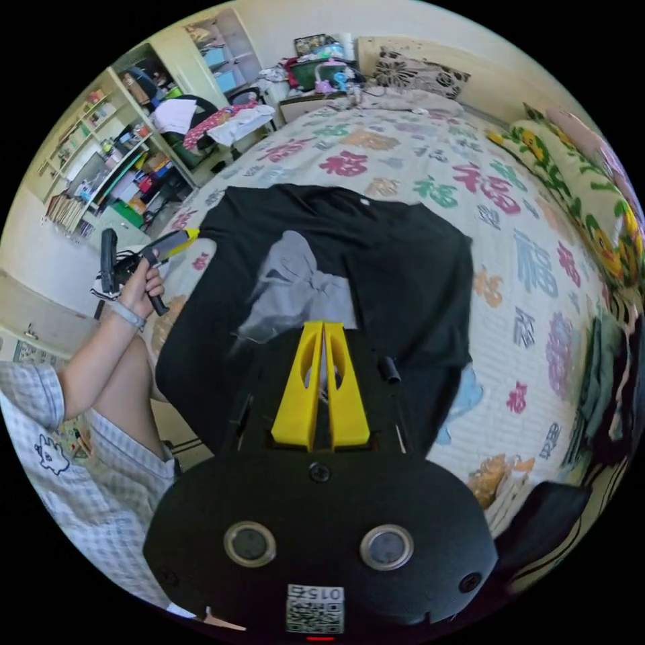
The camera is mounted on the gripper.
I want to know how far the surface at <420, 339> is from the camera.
Depth: 10.4 inches.
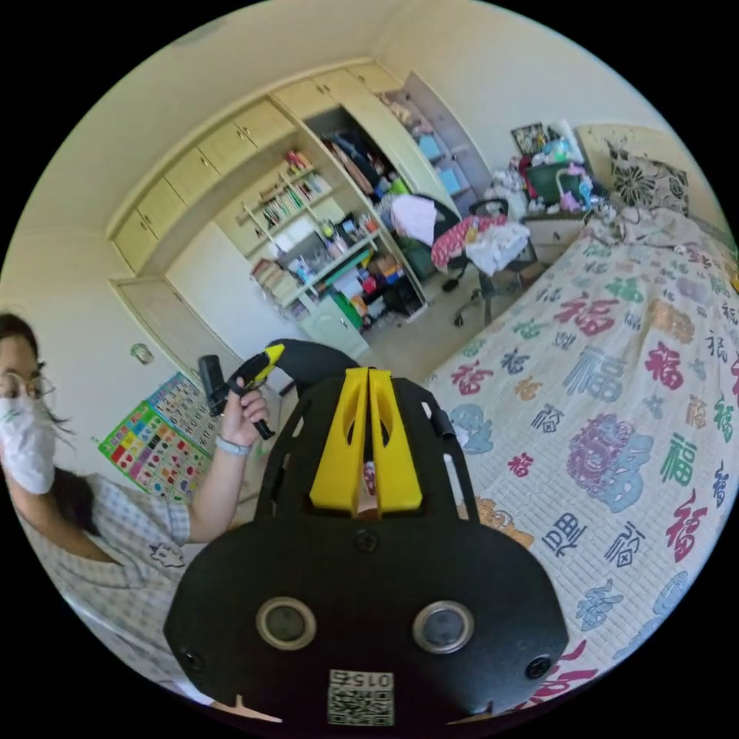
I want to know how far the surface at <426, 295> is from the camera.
Depth: 88.7 inches.
